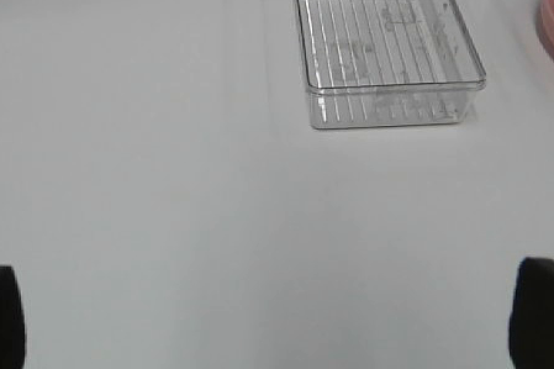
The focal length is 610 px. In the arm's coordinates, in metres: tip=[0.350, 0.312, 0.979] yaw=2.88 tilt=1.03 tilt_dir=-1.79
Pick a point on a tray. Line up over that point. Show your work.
Tray: at (386, 103)
Going straight down, the gripper lands: below the image
Gap right in the image ≈ 0.083 m
Gap up in the image ≈ 0.262 m
Image right, in the arm's axes = (cos(yaw), sin(yaw)) = (cos(2.88), sin(2.88)) = (-0.966, 0.259)
Image up, in the arm's axes = (-sin(yaw), cos(yaw)) = (-0.259, -0.966)
Move = gap right × image right + gap up × image up = 0.083 × (-0.966, 0.259) + 0.262 × (-0.259, -0.966) = (-0.148, -0.232) m
Goal = tip + move = (0.350, 0.312) + (-0.148, -0.232) = (0.202, 0.080) m
Distance to move = √((-0.148)² + (-0.232)²) = 0.275 m
Lined up before the move (within 0.02 m)? 0.275 ≥ 0.02, so no
